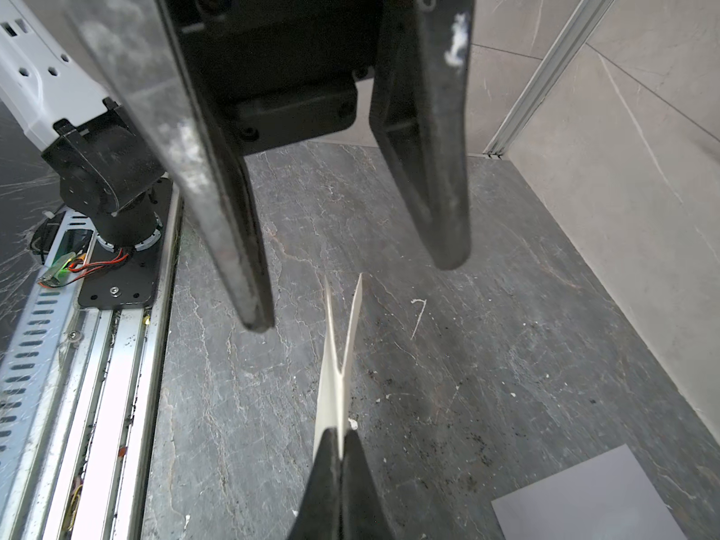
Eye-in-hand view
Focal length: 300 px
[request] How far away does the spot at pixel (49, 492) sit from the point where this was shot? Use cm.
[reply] Its depth is about 22.9 cm.
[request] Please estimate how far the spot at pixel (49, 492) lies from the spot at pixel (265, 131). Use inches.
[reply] About 12.8 in, straight-line.
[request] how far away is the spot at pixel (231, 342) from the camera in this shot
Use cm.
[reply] 33.5 cm, roughly.
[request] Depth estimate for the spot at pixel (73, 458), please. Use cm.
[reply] Roughly 24.5 cm.
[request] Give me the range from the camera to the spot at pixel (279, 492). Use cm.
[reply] About 27.4 cm from the camera.
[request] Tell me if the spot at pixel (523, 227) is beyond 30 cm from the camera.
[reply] yes
